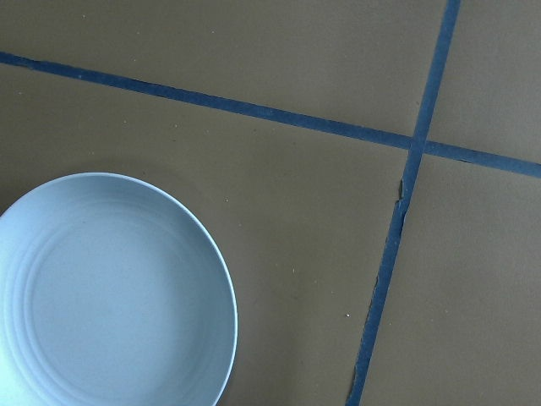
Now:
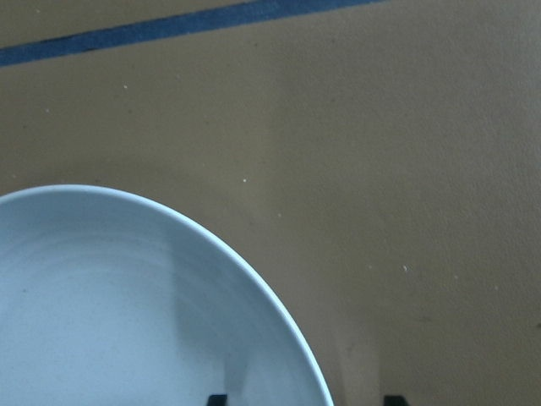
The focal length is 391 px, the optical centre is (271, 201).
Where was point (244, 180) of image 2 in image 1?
[227, 200]
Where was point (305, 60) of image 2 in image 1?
[277, 148]
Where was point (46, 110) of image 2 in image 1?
[124, 121]
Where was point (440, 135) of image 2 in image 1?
[330, 210]
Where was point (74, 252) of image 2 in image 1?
[121, 210]
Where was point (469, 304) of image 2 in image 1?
[317, 296]
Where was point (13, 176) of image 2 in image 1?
[92, 152]
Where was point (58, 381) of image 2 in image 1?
[91, 277]
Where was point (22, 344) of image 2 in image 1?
[74, 251]
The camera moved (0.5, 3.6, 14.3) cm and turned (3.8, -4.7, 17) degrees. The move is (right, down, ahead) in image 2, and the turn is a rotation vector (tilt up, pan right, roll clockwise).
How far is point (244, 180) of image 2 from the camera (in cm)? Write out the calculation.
Match in image 1: (227, 200)
Lens distortion: small
With the camera's turn undone = (227, 200) rotated by (-3.8, 4.7, -17) degrees = (264, 234)
Parallax in y = 234 − 180 = 54 px
Pixels from centre = 234 − 201 = 33 px
Depth = (focal length × move down − pixels from centre × move ahead) / parallax = (391 × 3.6 − 33 × 14.3) / 54 = (1407.6 − 471.9) / 54 = 935.7 / 54 = 17.3 cm
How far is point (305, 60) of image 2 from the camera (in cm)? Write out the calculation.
Match in image 1: (277, 148)
Lens distortion: small
With the camera's turn undone = (277, 148) rotated by (-3.8, 4.7, -17) degrees = (297, 170)
Parallax in y = 170 − 60 = 110 px
Pixels from centre = 170 − 201 = -31 px
Depth = (focal length × move down − pixels from centre × move ahead) / parallax = (391 × 3.6 − (-31) × 14.3) / 110 = (1407.6 − (-443.3)) / 110 = 1850.9 / 110 = 16.8 cm
